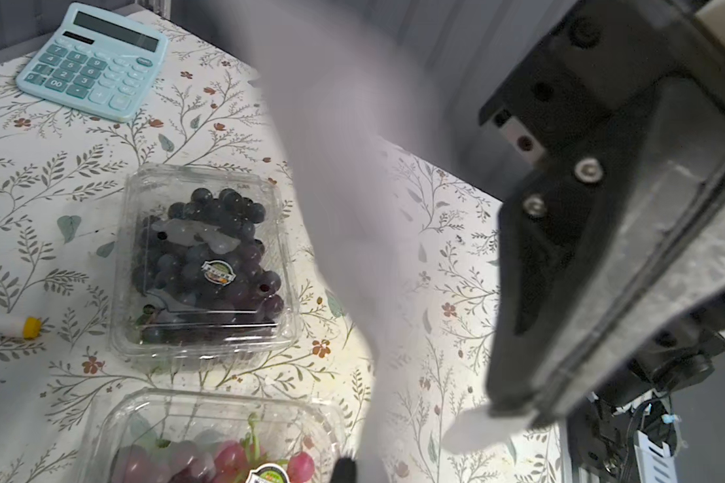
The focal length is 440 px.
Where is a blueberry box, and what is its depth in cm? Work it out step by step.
Position in the image: (205, 292)
Edges: (117, 261), (288, 261)
Size in the image = 288 - 117 = 171 px
Real size ~ 12.9 cm
Depth = focal length * real size / size in the image = 440 * 12.9 / 171 = 33.2 cm
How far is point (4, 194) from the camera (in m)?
0.39
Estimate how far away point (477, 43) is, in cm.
63.1
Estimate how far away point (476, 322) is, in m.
0.50
